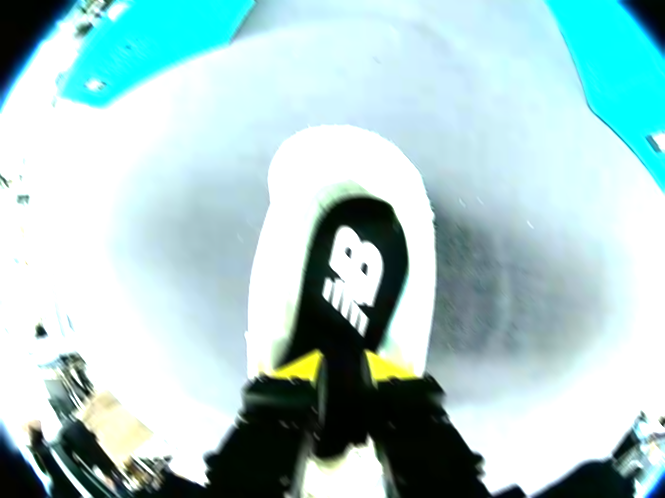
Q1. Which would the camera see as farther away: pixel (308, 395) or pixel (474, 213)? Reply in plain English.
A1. That would be pixel (474, 213).

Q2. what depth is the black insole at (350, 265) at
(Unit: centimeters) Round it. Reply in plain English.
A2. The camera is 13 cm from the black insole at (350, 265).

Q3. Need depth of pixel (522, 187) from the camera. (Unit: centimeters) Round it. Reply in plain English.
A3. 14 cm, roughly.

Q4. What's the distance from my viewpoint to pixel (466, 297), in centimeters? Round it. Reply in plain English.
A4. Roughly 16 cm.

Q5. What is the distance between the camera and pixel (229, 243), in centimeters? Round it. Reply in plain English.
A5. About 19 cm.

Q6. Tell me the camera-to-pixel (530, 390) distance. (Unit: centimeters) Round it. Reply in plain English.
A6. 15 cm from the camera.

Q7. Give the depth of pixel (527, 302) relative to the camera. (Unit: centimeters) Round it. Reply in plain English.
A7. I'd say 15 cm.

